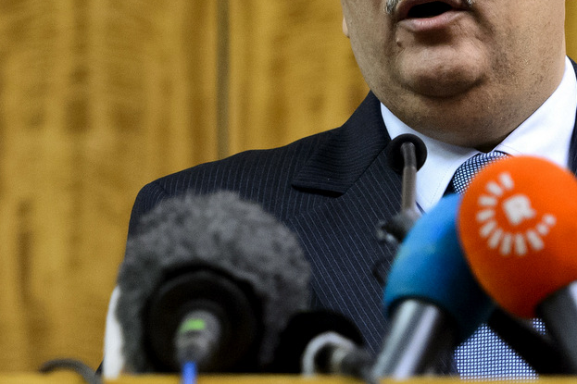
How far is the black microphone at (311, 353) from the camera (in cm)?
230.7
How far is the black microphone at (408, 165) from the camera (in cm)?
240.8
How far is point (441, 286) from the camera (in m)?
2.291
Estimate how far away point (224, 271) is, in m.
2.286
